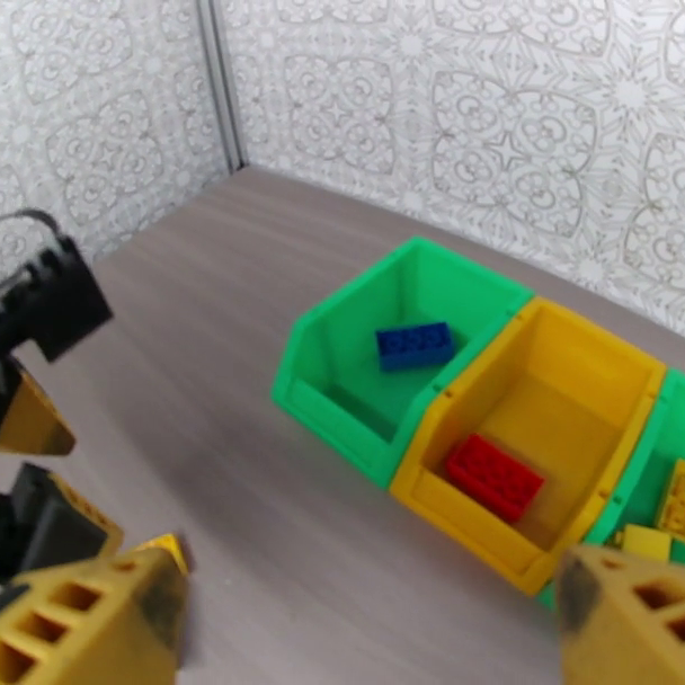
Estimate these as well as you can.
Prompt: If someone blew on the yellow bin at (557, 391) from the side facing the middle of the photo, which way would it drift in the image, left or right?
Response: right

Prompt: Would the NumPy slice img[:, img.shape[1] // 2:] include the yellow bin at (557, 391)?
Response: yes

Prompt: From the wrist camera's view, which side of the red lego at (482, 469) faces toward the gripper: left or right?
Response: left

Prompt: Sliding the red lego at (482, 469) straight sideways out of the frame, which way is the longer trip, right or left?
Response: left

